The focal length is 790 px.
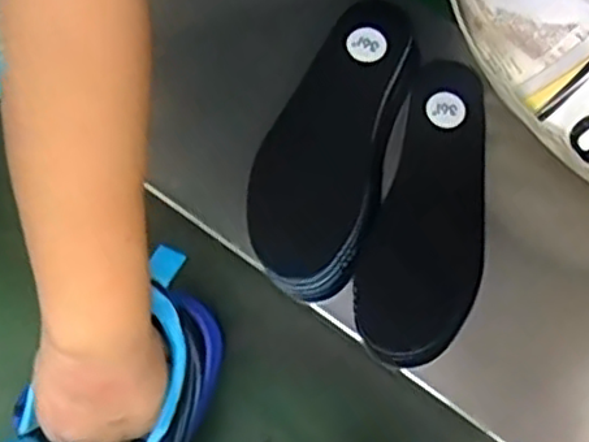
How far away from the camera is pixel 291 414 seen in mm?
504

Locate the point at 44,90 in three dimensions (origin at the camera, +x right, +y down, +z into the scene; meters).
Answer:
(-0.094, -0.049, 0.303)

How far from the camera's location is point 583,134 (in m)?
0.311

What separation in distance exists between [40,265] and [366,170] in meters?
0.246

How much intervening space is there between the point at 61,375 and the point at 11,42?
15.9 cm

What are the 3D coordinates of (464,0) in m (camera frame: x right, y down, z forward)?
(0.071, -0.091, 0.325)

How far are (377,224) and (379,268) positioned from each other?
0.029 m

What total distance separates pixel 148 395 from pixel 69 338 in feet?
0.234

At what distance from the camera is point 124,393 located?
39.8 centimetres

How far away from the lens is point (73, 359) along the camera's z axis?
367mm

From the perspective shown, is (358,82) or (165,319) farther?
(358,82)

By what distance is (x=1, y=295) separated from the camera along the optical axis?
1.826 feet

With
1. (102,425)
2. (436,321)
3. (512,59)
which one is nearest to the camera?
(512,59)

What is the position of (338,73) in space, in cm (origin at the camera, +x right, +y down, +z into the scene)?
(3.0, -10.1, 54.2)

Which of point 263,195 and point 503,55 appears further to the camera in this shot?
point 263,195

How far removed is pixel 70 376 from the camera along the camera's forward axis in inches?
14.95

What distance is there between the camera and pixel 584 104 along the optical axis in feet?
1.023

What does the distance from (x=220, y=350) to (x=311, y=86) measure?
18.6 centimetres

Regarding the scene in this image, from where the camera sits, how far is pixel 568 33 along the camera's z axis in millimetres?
305

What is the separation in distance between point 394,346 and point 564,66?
236 mm

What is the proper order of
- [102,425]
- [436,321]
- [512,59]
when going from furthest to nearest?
1. [436,321]
2. [102,425]
3. [512,59]

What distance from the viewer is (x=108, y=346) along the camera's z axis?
36.9cm

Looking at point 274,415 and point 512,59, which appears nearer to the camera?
point 512,59
